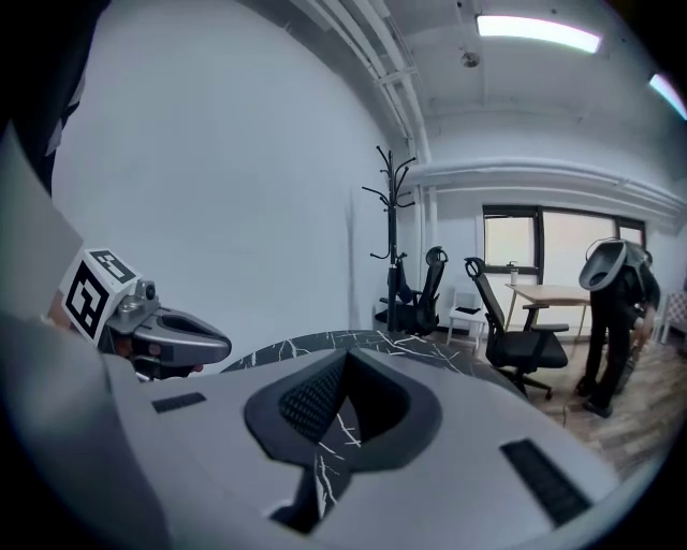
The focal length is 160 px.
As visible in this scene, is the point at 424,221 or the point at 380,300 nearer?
the point at 380,300

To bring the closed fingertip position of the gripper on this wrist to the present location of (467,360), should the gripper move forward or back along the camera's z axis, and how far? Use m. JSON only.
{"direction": "forward", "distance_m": 0.297}

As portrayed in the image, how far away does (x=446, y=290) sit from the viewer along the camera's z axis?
1938 millimetres

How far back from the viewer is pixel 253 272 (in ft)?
1.95

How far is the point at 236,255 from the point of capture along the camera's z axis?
0.53 m

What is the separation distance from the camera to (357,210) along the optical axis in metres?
1.27

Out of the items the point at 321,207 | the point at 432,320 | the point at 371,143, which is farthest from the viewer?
the point at 371,143

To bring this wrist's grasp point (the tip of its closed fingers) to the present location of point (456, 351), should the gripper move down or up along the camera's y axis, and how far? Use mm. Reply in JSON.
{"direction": "down", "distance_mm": 234}

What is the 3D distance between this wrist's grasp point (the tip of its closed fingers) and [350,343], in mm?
514

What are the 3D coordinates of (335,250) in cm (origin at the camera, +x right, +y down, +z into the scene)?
(-8.8, -12.0, 104.6)

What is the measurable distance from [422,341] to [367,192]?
130.9cm

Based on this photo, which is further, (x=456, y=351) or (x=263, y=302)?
(x=263, y=302)

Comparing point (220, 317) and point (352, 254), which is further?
point (352, 254)

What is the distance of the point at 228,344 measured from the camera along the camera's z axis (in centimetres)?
14.5

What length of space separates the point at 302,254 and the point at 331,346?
1.570 ft

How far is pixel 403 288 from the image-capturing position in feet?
3.21

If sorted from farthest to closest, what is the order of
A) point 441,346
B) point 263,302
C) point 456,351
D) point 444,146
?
point 444,146
point 263,302
point 441,346
point 456,351

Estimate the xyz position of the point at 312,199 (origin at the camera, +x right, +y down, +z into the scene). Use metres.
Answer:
(-0.204, -0.395, 0.857)

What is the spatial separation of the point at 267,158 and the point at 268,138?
11.6 centimetres

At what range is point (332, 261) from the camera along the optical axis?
1020mm

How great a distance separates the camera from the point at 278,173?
25.93 inches

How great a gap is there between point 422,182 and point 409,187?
242mm

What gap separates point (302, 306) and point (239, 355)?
377 millimetres

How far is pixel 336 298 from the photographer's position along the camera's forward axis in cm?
106.5

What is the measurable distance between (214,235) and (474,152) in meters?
2.66

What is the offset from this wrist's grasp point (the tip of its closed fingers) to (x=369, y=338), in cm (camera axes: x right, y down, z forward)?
(8.9, 22.2, 49.4)

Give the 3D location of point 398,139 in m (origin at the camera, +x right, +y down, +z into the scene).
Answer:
(0.751, -1.962, 1.984)
